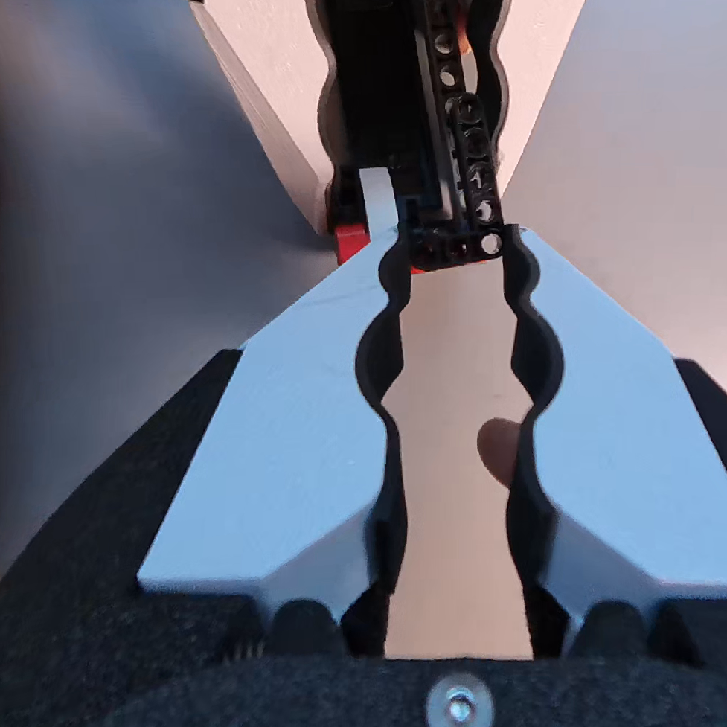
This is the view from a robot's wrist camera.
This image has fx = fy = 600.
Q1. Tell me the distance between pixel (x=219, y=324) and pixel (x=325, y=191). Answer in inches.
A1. approximately 2.3 inches

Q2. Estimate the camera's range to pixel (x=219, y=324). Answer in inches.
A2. approximately 7.1 inches

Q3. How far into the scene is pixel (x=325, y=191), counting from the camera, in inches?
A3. approximately 5.5 inches

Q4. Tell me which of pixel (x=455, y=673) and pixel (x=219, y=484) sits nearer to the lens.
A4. pixel (x=455, y=673)

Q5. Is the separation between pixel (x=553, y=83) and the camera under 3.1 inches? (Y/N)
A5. N

